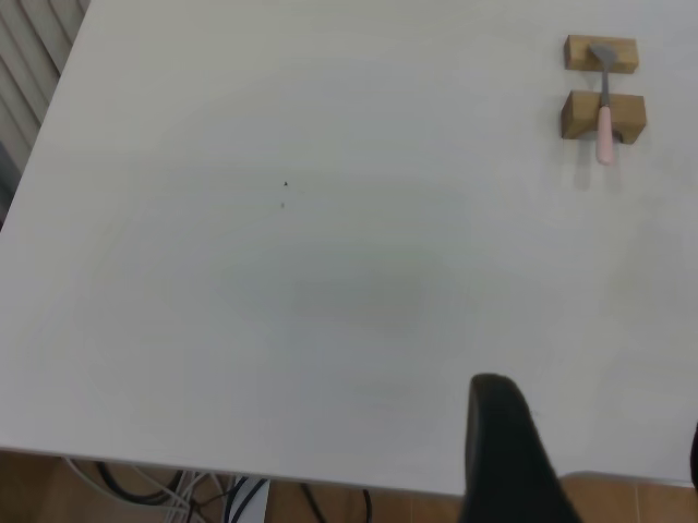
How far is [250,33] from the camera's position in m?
0.640

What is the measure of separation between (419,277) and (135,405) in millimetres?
233

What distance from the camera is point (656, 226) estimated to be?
0.550 m

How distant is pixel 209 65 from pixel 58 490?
44.91 inches

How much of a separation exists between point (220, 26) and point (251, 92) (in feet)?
0.282

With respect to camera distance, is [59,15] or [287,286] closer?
[287,286]

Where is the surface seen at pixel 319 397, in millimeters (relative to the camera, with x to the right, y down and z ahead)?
(-27, 94, 488)

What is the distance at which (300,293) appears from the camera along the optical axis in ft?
1.717

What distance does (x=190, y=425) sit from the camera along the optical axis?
479mm

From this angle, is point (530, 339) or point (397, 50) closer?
point (530, 339)

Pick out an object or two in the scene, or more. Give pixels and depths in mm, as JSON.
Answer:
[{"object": "spoon", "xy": [605, 138], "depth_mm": 539}]

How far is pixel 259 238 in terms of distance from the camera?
54.5cm

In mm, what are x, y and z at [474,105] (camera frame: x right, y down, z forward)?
(107, -148, 603)

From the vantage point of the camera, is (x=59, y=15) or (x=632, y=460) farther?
(x=59, y=15)

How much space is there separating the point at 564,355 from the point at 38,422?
1.261ft

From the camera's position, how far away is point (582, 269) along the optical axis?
53.2 centimetres

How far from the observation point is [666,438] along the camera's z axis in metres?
0.475

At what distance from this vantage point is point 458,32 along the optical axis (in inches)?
25.25
